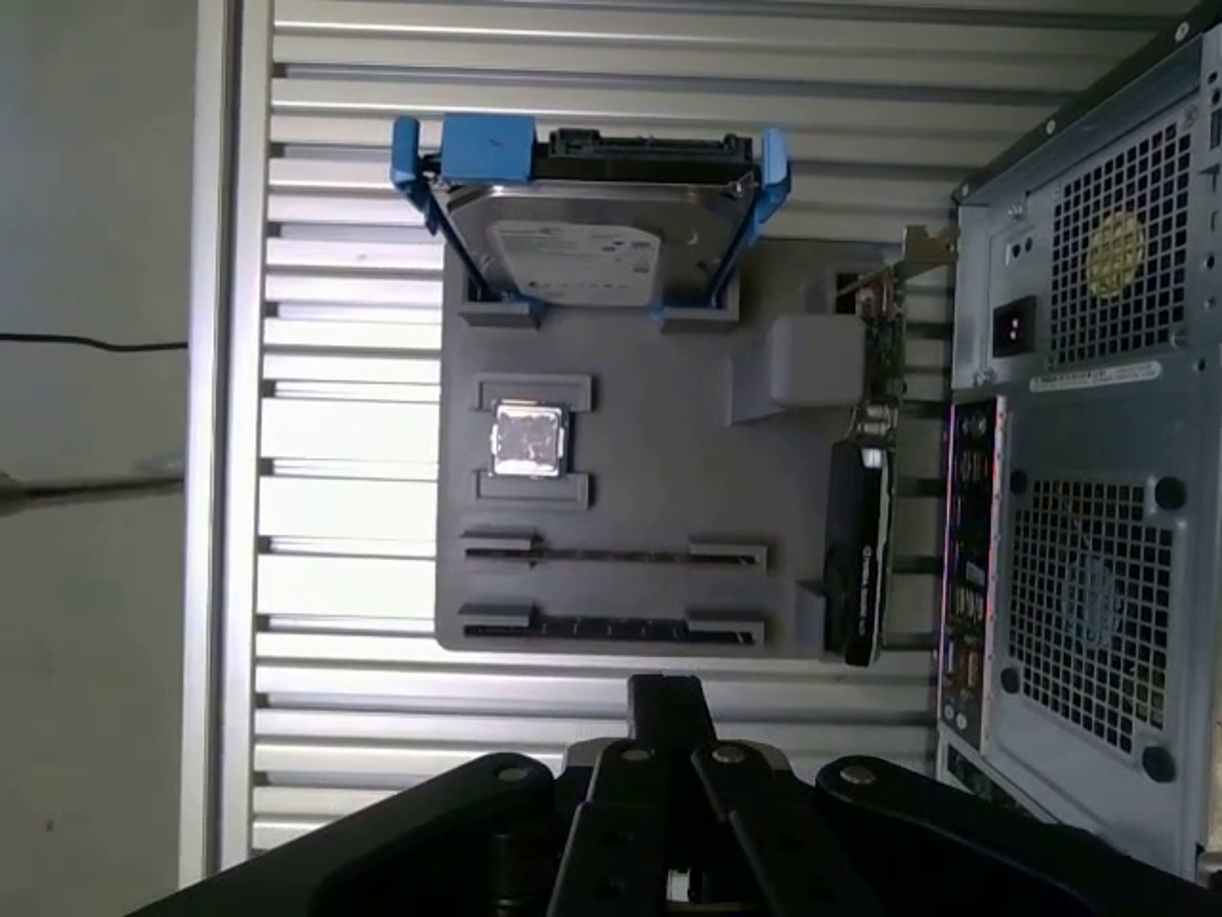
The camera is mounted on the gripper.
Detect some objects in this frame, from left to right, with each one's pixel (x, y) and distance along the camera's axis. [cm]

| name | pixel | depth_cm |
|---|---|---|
| silver CPU chip | [527, 440] | 35.9 |
| hard drive | [587, 218] | 24.4 |
| gray plastic tray | [688, 516] | 37.1 |
| computer case | [1079, 654] | 26.7 |

